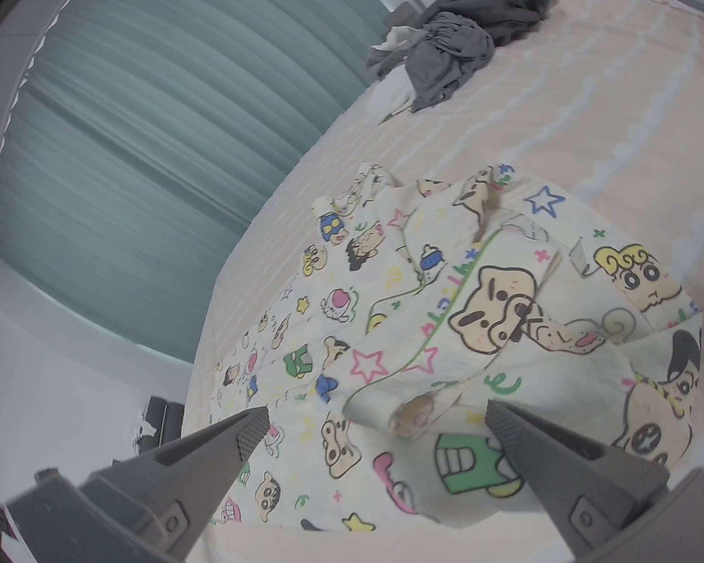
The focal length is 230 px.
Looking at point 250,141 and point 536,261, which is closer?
point 536,261

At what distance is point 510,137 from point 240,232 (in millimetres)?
1677

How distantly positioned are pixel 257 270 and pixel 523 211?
609mm

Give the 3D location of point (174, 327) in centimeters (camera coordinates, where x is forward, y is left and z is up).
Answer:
(183.6, 165.6, -40.1)

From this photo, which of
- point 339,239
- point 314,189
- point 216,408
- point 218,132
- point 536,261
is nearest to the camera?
point 536,261

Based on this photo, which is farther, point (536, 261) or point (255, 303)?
point (255, 303)

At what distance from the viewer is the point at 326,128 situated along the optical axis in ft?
4.330

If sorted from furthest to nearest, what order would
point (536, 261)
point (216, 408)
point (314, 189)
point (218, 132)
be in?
1. point (218, 132)
2. point (314, 189)
3. point (216, 408)
4. point (536, 261)

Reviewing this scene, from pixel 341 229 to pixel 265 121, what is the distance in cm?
137.3

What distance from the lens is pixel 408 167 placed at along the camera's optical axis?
0.282 metres

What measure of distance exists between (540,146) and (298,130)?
1.492 meters

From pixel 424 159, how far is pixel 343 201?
0.141 meters

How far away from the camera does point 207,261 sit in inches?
63.18

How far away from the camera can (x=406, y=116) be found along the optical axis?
38.8 centimetres

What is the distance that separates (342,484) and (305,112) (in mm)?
1639

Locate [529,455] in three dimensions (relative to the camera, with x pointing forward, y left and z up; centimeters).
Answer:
(4.9, -5.5, -5.5)

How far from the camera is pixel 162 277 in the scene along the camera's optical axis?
156.6 centimetres

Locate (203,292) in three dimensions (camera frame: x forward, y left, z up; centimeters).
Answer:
(174.4, 122.6, -7.6)

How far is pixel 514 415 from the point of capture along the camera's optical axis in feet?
0.207

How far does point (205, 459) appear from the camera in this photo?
0.160 ft

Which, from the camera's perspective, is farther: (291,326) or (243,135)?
(243,135)

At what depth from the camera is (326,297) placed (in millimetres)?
268

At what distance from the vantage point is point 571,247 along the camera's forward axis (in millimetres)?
98
